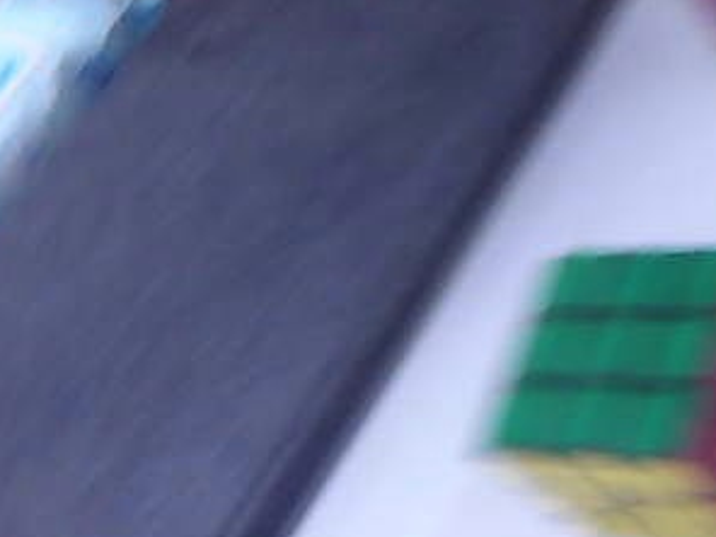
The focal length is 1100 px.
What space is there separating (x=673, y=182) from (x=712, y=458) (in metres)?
0.140

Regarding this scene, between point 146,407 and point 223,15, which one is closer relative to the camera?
point 146,407

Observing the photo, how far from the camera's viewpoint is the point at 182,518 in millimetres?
378

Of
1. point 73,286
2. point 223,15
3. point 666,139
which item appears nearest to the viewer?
point 666,139

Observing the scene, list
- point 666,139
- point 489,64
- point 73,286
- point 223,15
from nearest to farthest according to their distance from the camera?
point 666,139, point 489,64, point 73,286, point 223,15

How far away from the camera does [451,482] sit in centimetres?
34.2

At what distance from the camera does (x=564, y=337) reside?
26.7cm

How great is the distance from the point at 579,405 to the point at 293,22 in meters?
0.319

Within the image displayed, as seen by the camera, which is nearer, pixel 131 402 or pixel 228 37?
pixel 131 402

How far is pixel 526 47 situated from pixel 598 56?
0.094ft

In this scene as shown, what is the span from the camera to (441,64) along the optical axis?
1.420 ft

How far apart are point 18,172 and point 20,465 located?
0.644ft

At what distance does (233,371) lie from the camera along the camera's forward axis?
0.407 meters

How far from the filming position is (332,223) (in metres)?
0.419

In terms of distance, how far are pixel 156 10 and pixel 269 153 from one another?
0.191 m

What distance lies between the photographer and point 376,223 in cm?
40.3

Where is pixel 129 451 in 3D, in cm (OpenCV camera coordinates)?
(-8.1, 6.6, 41.6)

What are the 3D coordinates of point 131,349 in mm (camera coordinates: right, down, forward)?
(-88, 32, 454)

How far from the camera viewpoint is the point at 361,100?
0.453m

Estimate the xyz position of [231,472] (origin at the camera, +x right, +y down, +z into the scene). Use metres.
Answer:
(-0.042, 0.068, 0.376)

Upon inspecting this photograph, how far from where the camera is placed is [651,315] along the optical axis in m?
0.252
